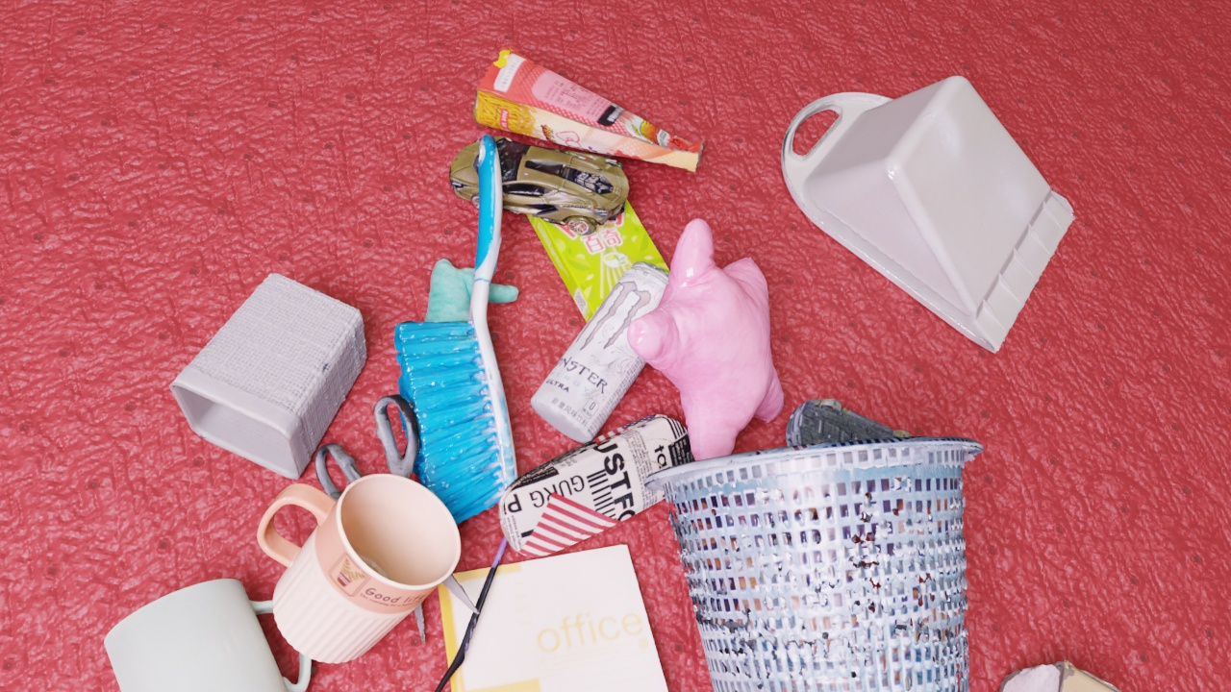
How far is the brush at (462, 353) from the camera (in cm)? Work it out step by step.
Edge pixels: (479, 142), (496, 503)
Real span parallel to the image plane ≈ 28.1 cm
Span in the image = √((496 - 479)² + (503 - 142)²) = 361 px
Focal length ≈ 880 px
Depth = focal length × real span / span in the image = 880 × 28.1 / 361 = 68.5 cm
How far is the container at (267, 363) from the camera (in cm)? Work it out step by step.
Edge pixels: (316, 290), (224, 449)
Real span parallel to the image plane ≈ 13.5 cm
Span in the image = √((316 - 224)² + (449 - 290)²) = 184 px
Depth = focal length × real span / span in the image = 880 × 13.5 / 184 = 64.6 cm
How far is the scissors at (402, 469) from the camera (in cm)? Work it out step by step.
Edge pixels: (317, 450), (425, 641)
Real span parallel to the image plane ≈ 15.5 cm
Span in the image = √((425 - 317)² + (641 - 450)²) = 219 px
Depth = focal length × real span / span in the image = 880 × 15.5 / 219 = 62.3 cm
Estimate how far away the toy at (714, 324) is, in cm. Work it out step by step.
Edge pixels: (677, 242), (776, 416)
Real span parallel to the image plane ≈ 15.6 cm
Span in the image = √((776 - 677)² + (416 - 242)²) = 200 px
Depth = focal length × real span / span in the image = 880 × 15.6 / 200 = 68.6 cm
